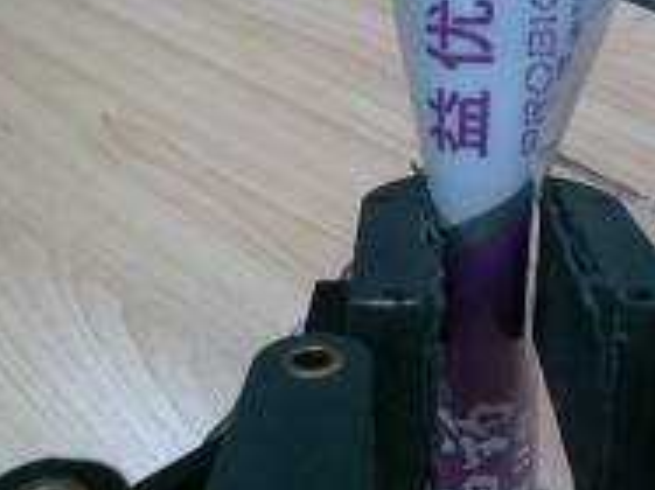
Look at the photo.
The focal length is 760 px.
The image puts point <138, 463> at a depth of 22.1 cm.
From the lens, point <408, 113> is about 29.3 cm away.
From the lens, point <506, 481> is about 9.6 cm away.
